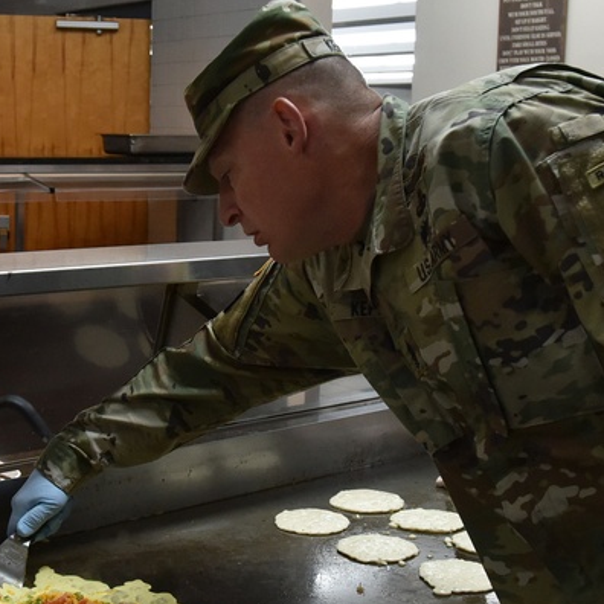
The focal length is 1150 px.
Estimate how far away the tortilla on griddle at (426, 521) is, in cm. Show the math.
Edge pixels: (389, 518), (462, 524)
Actual size ≈ 13.6 cm
Apparent size = √((462 - 389)² + (524 - 518)²) = 73 px
Distance = focal length · actual size / apparent size = 1150 · 13.6 / 73 = 214.2 cm
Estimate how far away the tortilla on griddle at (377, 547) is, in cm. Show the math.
Edge pixels: (336, 544), (417, 554)
Actual size ≈ 14.1 cm
Apparent size = √((417 - 336)² + (554 - 544)²) = 82 px
Distance = focal length · actual size / apparent size = 1150 · 14.1 / 82 = 197.7 cm
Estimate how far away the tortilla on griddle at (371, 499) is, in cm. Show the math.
Edge pixels: (328, 501), (404, 501)
Actual size ≈ 14.5 cm
Apparent size = 404 - 328 = 76 px
Distance = focal length · actual size / apparent size = 1150 · 14.5 / 76 = 219.4 cm
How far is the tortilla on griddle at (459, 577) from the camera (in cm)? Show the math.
Edge pixels: (420, 578), (487, 575)
Actual size ≈ 10.9 cm
Apparent size = √((487 - 420)² + (578 - 575)²) = 67 px
Distance = focal length · actual size / apparent size = 1150 · 10.9 / 67 = 187.1 cm
